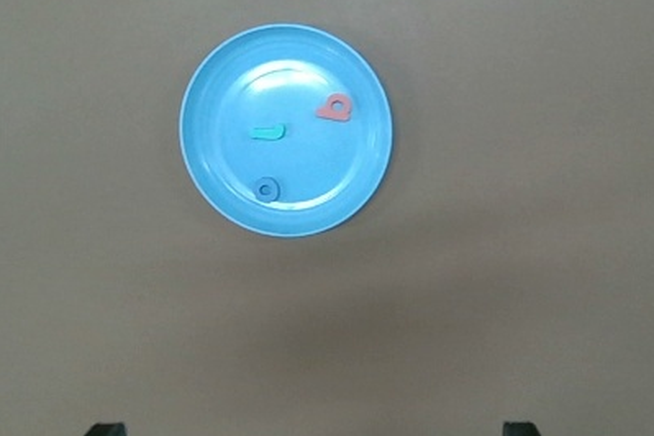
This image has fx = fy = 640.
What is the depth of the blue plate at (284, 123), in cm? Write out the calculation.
Real span ≈ 19.8 cm
Edges: (179, 130), (390, 130)
Span in the image = 390 − 179 = 211 px
Depth = focal length × real span / span in the image = 640 × 19.8 / 211 = 60.1 cm
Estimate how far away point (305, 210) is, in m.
0.618
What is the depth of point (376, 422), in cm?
66.3
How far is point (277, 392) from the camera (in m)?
0.658
